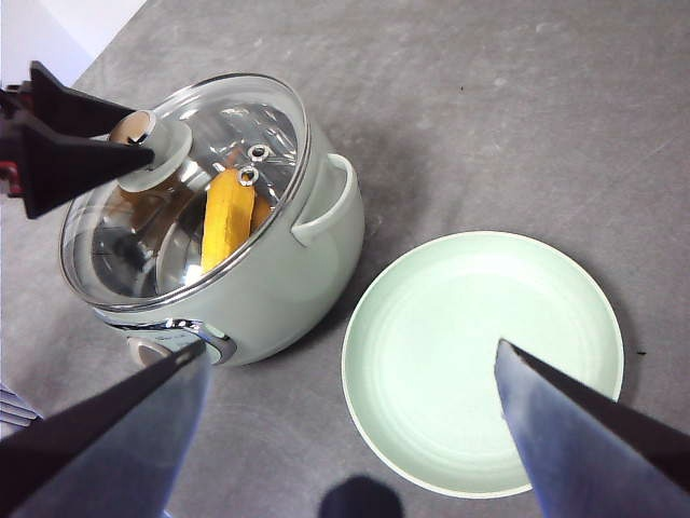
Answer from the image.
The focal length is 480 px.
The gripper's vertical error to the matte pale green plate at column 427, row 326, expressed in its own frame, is 5 inches down.
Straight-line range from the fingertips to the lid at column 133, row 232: 15 inches.
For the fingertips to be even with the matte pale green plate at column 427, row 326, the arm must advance 9 inches.
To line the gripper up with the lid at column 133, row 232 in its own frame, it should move 8 inches left and 3 inches down.
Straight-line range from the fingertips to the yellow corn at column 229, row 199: 14 inches.
